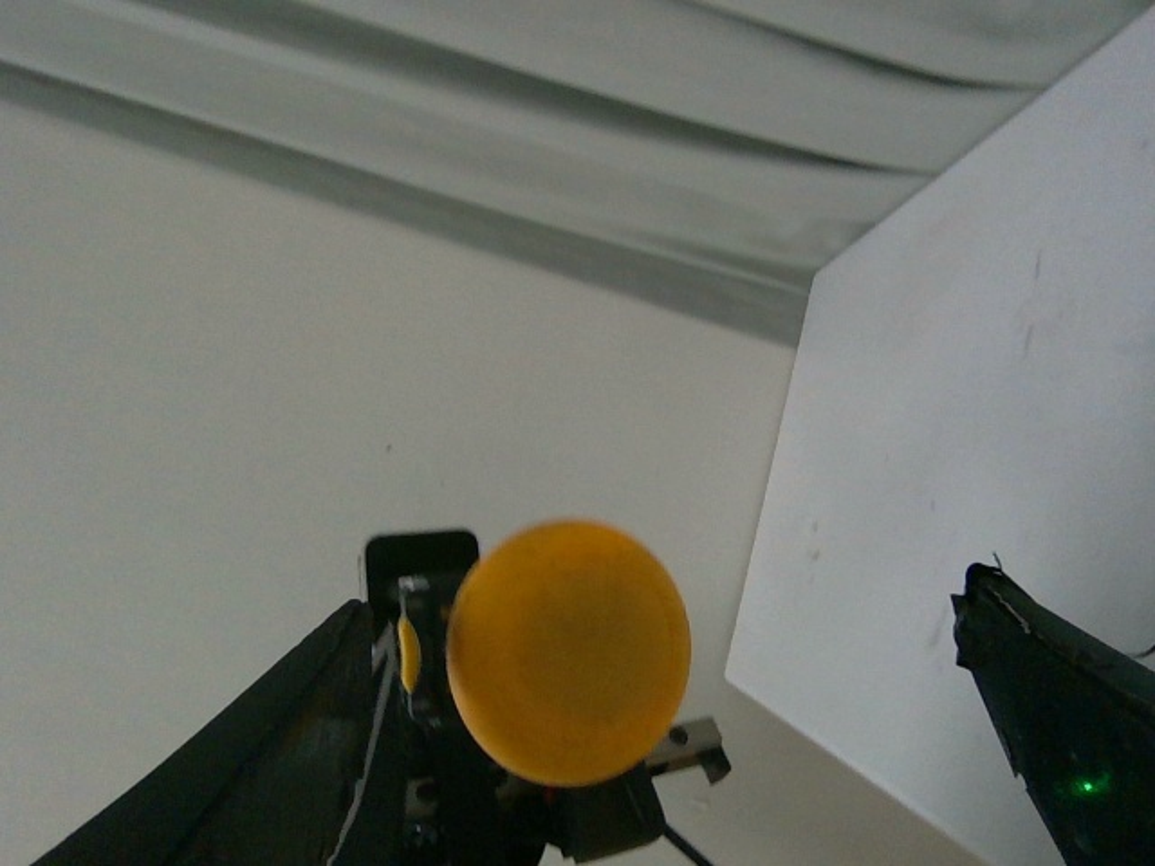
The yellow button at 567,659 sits 10.8 cm from the camera.
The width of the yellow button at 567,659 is 3.7 cm.
